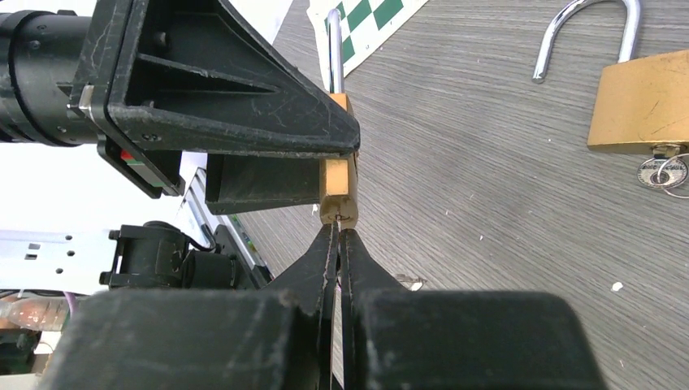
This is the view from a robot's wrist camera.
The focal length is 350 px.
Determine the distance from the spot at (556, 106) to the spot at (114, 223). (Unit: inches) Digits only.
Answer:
29
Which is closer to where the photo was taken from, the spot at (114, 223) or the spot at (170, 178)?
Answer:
spot at (170, 178)
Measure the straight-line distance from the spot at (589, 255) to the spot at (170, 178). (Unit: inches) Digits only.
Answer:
9
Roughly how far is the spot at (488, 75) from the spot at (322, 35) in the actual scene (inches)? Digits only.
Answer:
11
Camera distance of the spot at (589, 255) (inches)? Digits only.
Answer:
8
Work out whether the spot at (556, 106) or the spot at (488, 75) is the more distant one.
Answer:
spot at (488, 75)
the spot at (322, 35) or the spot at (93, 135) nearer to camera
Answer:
spot at (93, 135)
